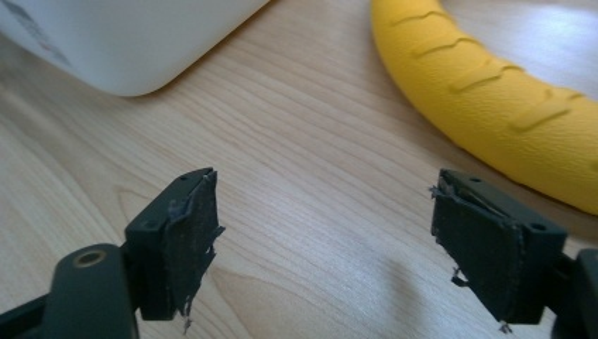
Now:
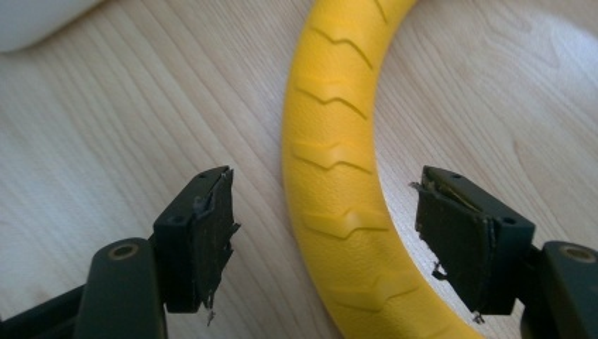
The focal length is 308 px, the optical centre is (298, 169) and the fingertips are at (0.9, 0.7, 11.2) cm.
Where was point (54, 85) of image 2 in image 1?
[182, 110]
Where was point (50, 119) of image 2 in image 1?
[185, 132]
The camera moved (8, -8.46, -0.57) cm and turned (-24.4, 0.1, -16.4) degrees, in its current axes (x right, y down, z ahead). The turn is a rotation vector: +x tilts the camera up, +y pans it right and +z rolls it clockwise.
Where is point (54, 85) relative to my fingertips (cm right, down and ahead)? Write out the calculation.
Same point in image 1: (182, 110)
Lens distortion: small
Corrected for the turn = (182, 110) rotated by (24.4, -0.1, 16.4) degrees = (203, -89)
Disparity in y = -89 − 85 = -174 px
Pixels from centre = -89 − 169 = -258 px
Depth = (focal length × move down − pixels from centre × move ahead) ÷ disparity = (308 × (-8.46) − (-258) × (-0.57)) ÷ (-174) = (-2605.68 − 147.06) ÷ (-174) = -2752.74 ÷ (-174) = 15.8 cm
Right of the camera ≈ -12.7 cm
Down from the camera ≈ -4.4 cm
From the fingertips = (right, down, depth) − fingertips = (-12.7, -4.4, 15.8) − (0.9, 0.7, 11.2) = (-13.6, -5.1, 4.6) cm
Is that point where the fingertips would close? no
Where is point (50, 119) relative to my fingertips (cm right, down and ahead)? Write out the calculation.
Same point in image 1: (185, 132)
Lens distortion: small
Corrected for the turn = (185, 132) rotated by (24.4, -0.1, 16.4) degrees = (202, -56)
Disparity in y = -56 − 119 = -175 px
Pixels from centre = -56 − 169 = -225 px
Depth = (focal length × move down − pixels from centre × move ahead) ÷ disparity = (308 × (-8.46) − (-225) × (-0.57)) ÷ (-175) = (-2605.68 − 128.25) ÷ (-175) = -2733.93 ÷ (-175) = 15.6 cm
Right of the camera ≈ -12.7 cm
Down from the camera ≈ -2.6 cm
From the fingertips = (right, down, depth) − fingertips = (-12.7, -2.6, 15.6) − (0.9, 0.7, 11.2) = (-13.6, -3.3, 4.4) cm
Is that point where the fingertips would close? no
